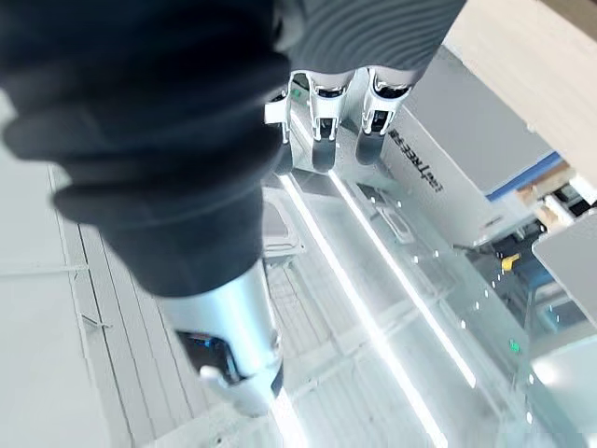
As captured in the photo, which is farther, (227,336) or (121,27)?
(227,336)

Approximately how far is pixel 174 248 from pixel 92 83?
0.267ft

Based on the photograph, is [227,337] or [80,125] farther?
[227,337]

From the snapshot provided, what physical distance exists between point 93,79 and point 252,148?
0.064 meters

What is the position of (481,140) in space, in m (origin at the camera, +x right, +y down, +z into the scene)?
(0.721, -0.355, 1.066)

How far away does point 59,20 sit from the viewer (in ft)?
0.283

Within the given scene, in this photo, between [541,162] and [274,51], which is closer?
[274,51]

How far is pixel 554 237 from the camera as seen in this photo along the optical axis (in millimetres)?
941

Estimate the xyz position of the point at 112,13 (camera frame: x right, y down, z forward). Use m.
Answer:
(-0.055, -0.069, 0.087)

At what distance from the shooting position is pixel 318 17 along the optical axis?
14.8 cm

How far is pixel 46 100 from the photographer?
111 millimetres

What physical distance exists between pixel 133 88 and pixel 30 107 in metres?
0.053

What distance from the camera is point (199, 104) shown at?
11.0 cm

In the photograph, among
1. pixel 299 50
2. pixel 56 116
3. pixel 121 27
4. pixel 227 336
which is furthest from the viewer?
pixel 227 336

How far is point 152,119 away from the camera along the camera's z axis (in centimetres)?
10.8

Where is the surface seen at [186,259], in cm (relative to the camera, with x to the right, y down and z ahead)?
(-5.9, 1.4, 16.2)

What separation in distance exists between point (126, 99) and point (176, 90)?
18mm

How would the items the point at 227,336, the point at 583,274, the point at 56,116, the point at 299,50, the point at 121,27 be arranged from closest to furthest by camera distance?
1. the point at 121,27
2. the point at 56,116
3. the point at 299,50
4. the point at 227,336
5. the point at 583,274

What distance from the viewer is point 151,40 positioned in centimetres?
9.7

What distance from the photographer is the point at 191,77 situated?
106 mm

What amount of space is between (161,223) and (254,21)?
3.76 inches

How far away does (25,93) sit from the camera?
0.373ft
